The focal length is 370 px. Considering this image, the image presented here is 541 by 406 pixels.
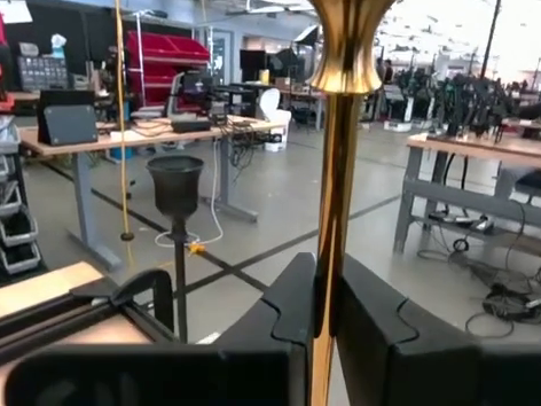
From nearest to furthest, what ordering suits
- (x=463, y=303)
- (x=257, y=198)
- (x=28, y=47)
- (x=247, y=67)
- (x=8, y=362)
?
(x=8, y=362) → (x=463, y=303) → (x=257, y=198) → (x=28, y=47) → (x=247, y=67)

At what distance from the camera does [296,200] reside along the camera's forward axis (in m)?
3.54

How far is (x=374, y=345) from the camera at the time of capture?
0.212 feet

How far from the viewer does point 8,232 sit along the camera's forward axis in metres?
1.86

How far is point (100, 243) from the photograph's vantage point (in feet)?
7.88

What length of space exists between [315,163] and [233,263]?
2.79m

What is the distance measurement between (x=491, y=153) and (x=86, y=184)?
2.39 meters

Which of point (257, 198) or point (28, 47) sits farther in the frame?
point (28, 47)

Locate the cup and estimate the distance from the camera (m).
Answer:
[351,43], 0.068 m

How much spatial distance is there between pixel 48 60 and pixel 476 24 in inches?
196.87

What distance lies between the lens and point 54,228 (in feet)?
8.75

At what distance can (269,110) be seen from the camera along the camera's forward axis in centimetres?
511.9

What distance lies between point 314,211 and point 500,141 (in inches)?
60.68

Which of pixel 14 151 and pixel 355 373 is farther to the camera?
pixel 14 151

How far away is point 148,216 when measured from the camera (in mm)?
3035

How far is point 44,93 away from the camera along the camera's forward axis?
6.002 feet

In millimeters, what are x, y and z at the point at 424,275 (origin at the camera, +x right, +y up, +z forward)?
(992, -467, 2334)

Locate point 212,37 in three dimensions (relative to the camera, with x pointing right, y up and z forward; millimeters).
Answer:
(-784, 2261, 5082)
